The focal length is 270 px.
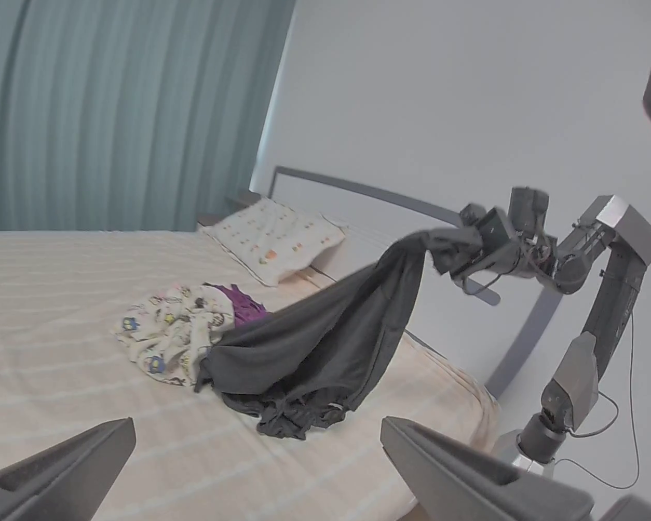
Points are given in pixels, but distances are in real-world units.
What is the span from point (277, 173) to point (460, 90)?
3.441 feet

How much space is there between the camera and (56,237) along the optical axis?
0.80 m

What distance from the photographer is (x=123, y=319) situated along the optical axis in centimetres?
46.1

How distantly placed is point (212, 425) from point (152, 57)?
1804 mm

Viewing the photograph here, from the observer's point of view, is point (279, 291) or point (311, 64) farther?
point (311, 64)

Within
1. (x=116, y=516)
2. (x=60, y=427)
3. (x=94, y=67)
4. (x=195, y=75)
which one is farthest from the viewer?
(x=195, y=75)

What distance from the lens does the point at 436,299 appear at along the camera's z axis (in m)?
0.89

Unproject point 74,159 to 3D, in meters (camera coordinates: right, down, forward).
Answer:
(-1.330, -0.618, 1.037)

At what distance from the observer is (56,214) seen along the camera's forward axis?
104.5cm

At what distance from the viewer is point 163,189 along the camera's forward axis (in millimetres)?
1469

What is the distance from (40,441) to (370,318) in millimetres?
530

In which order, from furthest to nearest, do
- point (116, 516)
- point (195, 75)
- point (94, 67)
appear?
point (195, 75) > point (94, 67) > point (116, 516)

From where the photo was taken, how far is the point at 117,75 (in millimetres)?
1037

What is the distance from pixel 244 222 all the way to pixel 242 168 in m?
0.64

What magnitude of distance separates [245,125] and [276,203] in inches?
26.94

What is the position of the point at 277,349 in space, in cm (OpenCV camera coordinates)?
(-7.0, 13.6, 39.4)

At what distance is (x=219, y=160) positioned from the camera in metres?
1.67

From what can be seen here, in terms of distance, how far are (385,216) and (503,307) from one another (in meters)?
0.52

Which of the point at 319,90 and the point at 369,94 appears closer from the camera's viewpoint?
the point at 369,94

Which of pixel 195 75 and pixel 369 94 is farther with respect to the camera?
pixel 195 75

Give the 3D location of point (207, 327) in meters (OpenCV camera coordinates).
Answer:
(-0.233, 0.133, 0.490)

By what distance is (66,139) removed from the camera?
972 millimetres

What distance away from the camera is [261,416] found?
42.9 centimetres
